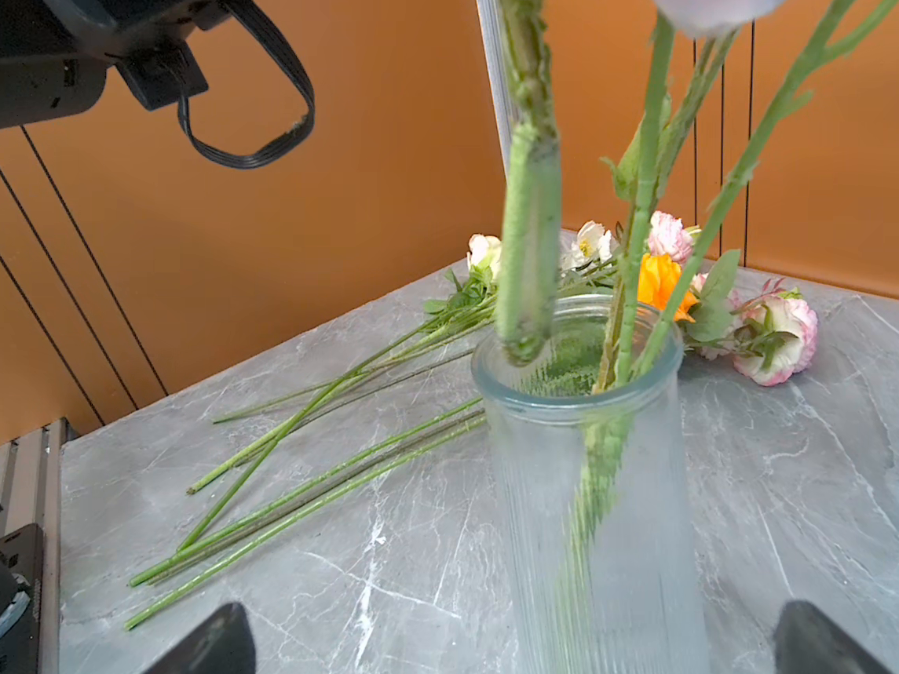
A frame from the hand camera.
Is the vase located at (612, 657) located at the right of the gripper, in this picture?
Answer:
Yes.
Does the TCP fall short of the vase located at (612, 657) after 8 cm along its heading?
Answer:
No.
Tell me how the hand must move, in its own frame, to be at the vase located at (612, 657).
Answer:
Right: 3.7 cm, down: 9.7 cm, forward: 5.7 cm.
